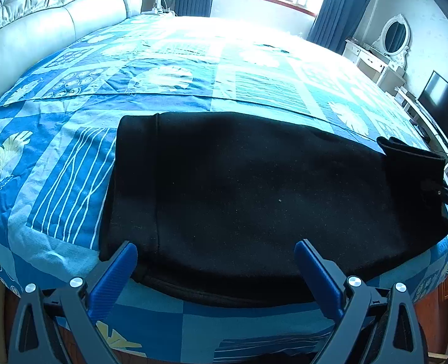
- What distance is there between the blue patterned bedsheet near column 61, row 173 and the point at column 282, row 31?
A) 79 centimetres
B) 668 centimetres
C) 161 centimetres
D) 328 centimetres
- D
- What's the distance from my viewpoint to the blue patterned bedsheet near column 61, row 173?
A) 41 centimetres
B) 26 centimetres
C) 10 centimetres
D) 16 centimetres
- D
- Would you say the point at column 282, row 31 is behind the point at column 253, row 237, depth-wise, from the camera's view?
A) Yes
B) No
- A
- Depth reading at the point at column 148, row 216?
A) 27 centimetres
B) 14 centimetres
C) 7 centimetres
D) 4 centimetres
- B
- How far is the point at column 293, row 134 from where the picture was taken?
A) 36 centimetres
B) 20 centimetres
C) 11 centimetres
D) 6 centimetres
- B
